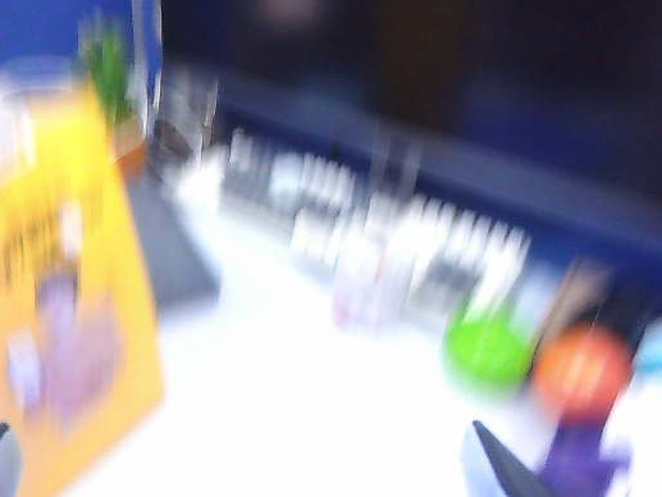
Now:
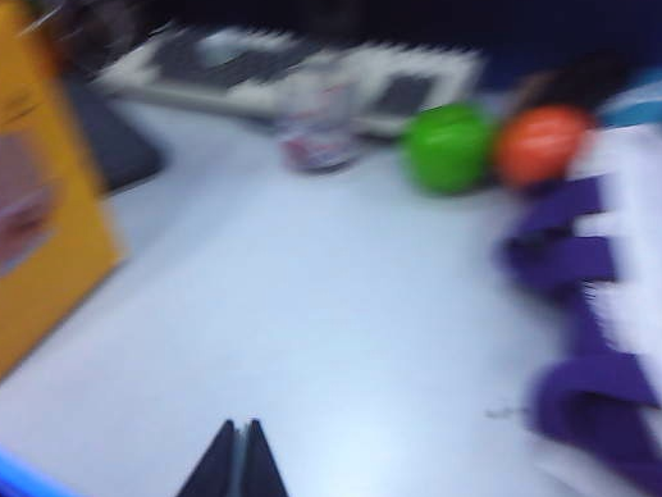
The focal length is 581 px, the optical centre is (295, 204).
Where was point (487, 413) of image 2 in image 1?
out of view
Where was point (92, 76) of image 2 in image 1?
[169, 185]
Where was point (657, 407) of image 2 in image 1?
out of view
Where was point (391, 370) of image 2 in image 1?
out of view
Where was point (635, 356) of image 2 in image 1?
out of view
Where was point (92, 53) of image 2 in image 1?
[174, 161]
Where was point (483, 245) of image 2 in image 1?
hidden
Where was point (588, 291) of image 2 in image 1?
out of view
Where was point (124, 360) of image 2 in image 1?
out of view
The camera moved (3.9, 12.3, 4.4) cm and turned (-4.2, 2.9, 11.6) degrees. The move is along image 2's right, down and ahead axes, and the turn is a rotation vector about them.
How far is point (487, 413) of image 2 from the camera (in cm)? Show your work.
In image 1: out of view, so can't triangulate
Depth ≈ 34.3 cm
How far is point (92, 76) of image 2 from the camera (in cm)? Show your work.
In image 1: (169, 185)
Lens distortion: small
With the camera's turn undone = (169, 185) rotated by (4.2, -2.9, -11.6) degrees = (132, 171)
Shift in y = 171 − 76 = 95 px
Pixels from centre = 171 − 204 = -33 px
Depth = (focal length × move down − pixels from centre × move ahead) ÷ shift = (581 × 12.3 − (-33) × 4.4) ÷ 95 = (7146.3 − (-145.2)) ÷ 95 = 7291.5 ÷ 95 = 76.8 cm
